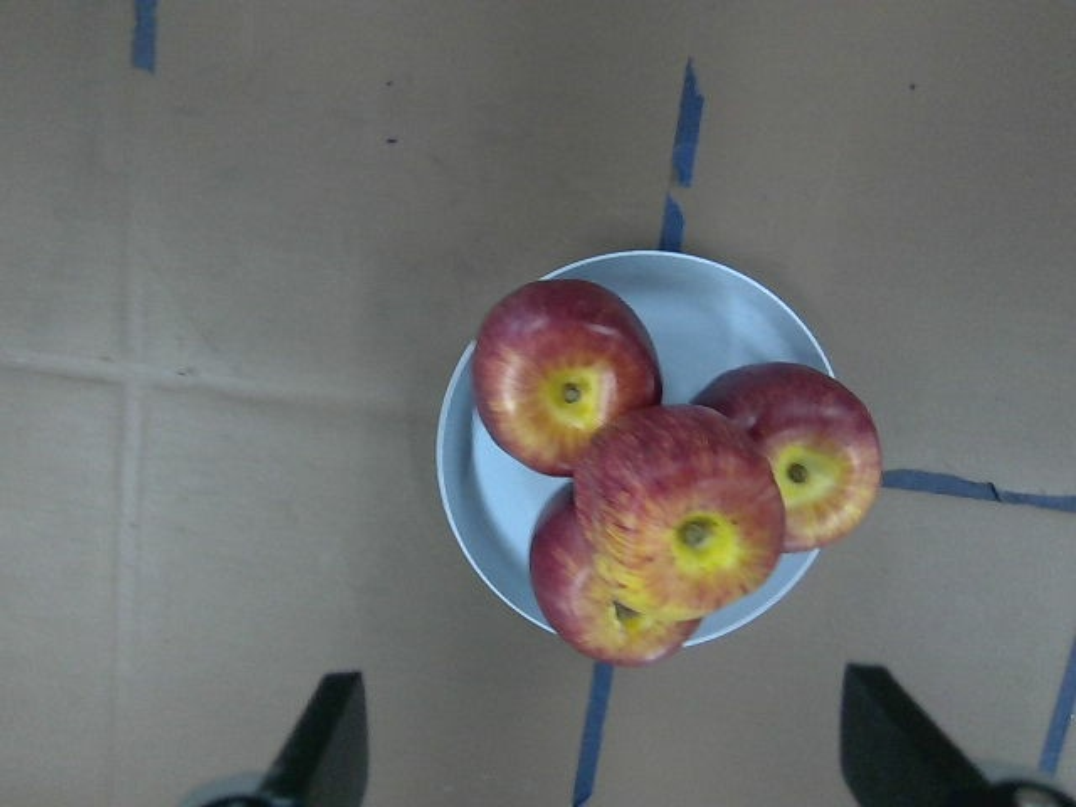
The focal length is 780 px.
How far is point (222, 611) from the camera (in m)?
0.379
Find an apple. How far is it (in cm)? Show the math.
Pixel: (565, 360)
Endpoints: (486, 428), (629, 309)
Apparent size = sqrt((629 - 486)^2 + (428 - 309)^2) = 186 px
True size ≈ 7.0 cm
Distance from the camera = focal length * true size / apparent size = 780 * 7.0 / 186 = 29.4 cm
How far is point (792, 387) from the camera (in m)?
0.297
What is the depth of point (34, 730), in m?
0.391
